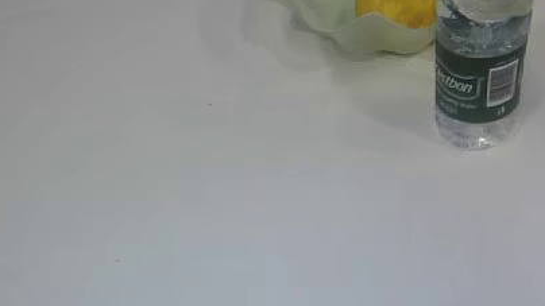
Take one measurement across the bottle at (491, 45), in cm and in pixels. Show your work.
True size ≈ 5.6 cm
Edge pixels: (436, 44), (526, 46)
Size in the image = √((526 - 436)² + (46 - 44)²) = 90 px
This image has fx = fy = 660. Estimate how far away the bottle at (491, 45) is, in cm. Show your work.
Distance from the camera = focal length × true size / size in the image = 660 × 5.6 / 90 = 41.1 cm
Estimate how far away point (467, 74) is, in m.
0.42
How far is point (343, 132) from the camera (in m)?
0.50
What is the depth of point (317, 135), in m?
0.50
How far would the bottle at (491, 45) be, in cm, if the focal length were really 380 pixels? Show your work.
Distance from the camera = focal length × true size / size in the image = 380 × 5.6 / 90 = 23.6 cm
